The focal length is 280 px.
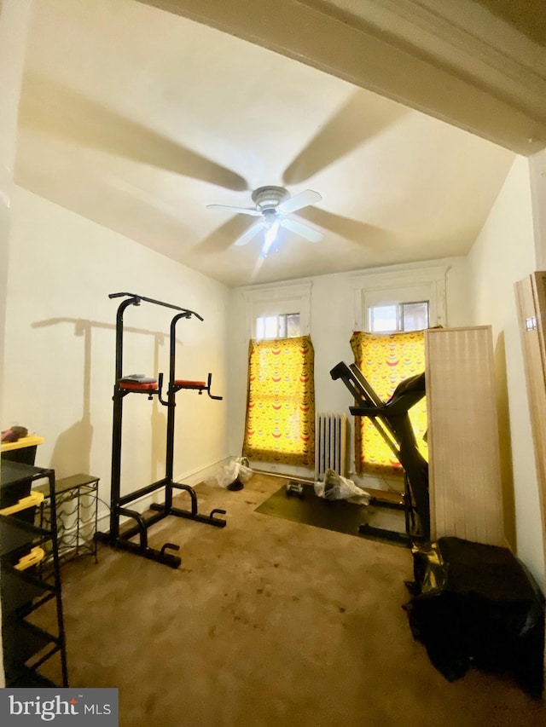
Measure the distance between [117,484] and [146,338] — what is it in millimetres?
1341

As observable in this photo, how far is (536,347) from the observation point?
1.06m

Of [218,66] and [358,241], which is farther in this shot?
[358,241]

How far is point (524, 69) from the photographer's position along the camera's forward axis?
75cm

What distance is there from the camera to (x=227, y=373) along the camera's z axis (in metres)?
4.14

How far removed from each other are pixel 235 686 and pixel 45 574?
4.71ft

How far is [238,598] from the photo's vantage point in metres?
1.67

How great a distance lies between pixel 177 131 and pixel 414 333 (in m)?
2.76

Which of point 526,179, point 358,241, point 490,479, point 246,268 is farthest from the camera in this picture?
point 246,268

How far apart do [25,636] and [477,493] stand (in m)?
2.30

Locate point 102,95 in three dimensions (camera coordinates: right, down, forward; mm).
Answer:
(-766, -1210, 1272)

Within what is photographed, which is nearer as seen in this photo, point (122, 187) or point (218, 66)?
point (218, 66)

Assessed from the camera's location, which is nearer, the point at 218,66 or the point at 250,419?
the point at 218,66

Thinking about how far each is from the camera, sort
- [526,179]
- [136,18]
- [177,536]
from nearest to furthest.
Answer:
[136,18], [526,179], [177,536]

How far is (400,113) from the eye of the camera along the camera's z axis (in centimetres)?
134

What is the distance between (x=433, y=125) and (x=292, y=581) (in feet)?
8.84

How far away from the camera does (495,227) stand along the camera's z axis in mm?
2029

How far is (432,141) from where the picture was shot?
1.49 meters

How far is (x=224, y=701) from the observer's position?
3.77 feet

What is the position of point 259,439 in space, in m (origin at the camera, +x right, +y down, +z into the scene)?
(-0.18, 1.04, 3.85)

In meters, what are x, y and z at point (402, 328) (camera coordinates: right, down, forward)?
(1.52, -0.41, 3.32)

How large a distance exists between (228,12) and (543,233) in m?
1.10

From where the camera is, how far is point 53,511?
3.32ft
